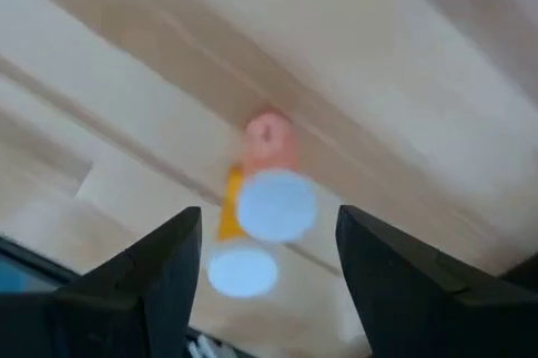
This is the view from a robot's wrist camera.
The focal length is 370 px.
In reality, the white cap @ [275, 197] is 0.029m wide.
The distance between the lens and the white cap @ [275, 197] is 0.136m.
